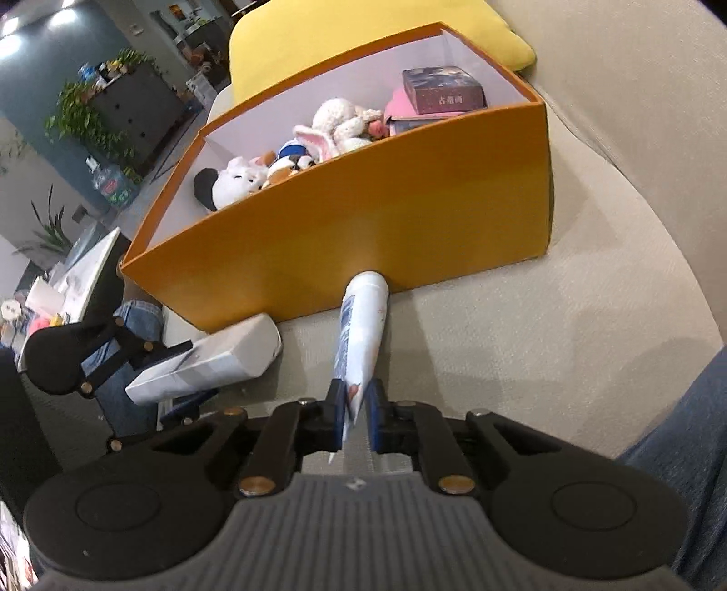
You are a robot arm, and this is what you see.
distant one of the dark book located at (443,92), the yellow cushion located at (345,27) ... yellow cushion
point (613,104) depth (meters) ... 0.209
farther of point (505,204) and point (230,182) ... point (230,182)
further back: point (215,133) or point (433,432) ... point (215,133)
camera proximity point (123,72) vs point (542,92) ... point (542,92)
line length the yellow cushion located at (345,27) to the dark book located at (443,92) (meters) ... 0.255
